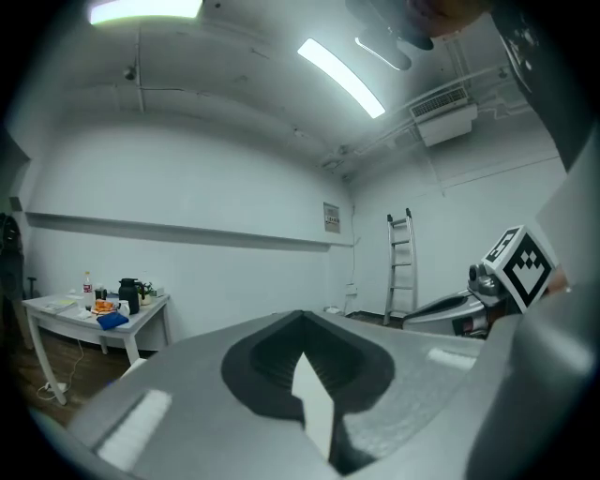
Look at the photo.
Let me know the depth of the spot at pixel (362, 194). A rough figure will do. Tell me briefly. -> Roughly 2.7 m from the viewpoint.
need distance the spot at pixel (403, 288) to the spot at pixel (367, 206)
A rough figure will do. Tell me briefly. -> approx 1.6 m
Estimate depth: the spot at pixel (182, 202). A rough figure will do. Tell me briefly. -> 1.3 m or so.
Say the depth of the spot at pixel (216, 221). A rough figure will do. Answer in a sentence. -> It's 1.5 m away.
Distance between the spot at pixel (216, 221) and the spot at pixel (293, 144) please
A rough figure will do. Tell me briefly. -> About 1.7 m.
Please report the distance between the lens and the spot at pixel (367, 206). A rough figure will do. Answer in a sentence. -> The spot at pixel (367, 206) sits about 2.5 m away.
Range to the spot at pixel (293, 144)? A rough figure will do. Tell me briefly. -> 2.0 m from the camera.
Does the spot at pixel (330, 146) or the spot at pixel (403, 288) sit farther from the camera? Answer in a sentence. -> The spot at pixel (330, 146) is the farther one.
